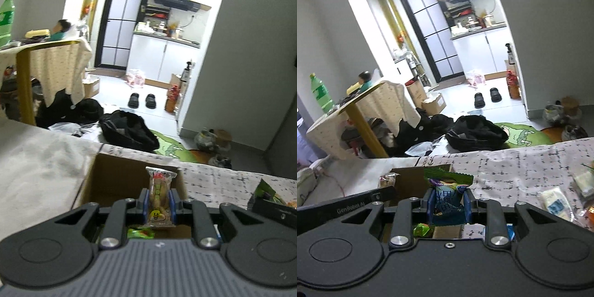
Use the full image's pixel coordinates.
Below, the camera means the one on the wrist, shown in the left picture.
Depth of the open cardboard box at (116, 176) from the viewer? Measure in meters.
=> Depth: 0.299 meters.
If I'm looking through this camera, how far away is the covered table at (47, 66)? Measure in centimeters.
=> The covered table at (47, 66) sits about 80.0 centimeters away.
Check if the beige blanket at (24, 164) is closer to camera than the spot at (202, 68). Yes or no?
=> yes
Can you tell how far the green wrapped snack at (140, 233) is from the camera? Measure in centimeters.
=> The green wrapped snack at (140, 233) sits about 25.0 centimeters away.
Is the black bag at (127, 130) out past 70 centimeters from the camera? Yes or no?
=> yes
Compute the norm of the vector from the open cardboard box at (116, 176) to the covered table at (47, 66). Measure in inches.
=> Around 36.1 inches.
